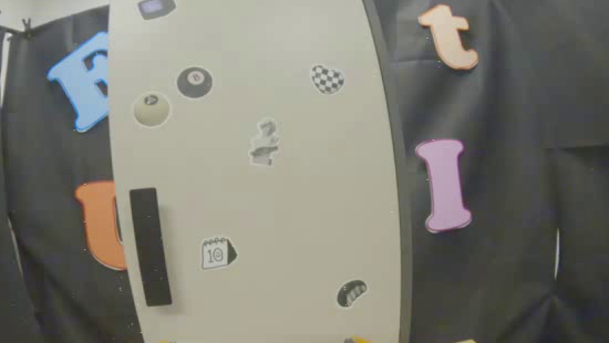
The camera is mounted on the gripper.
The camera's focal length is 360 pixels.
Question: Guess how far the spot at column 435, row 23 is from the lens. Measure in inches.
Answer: I'd say 45.8 in.

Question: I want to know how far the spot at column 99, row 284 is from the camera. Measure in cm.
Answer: The spot at column 99, row 284 sits about 94.9 cm away.

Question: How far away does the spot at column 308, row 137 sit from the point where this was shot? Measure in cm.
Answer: Estimated at 44.9 cm.

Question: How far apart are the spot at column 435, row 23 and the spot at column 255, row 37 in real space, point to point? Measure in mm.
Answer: roughly 1003 mm

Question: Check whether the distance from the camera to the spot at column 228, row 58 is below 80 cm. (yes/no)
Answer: Yes

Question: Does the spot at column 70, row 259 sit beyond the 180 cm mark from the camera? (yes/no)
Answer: No

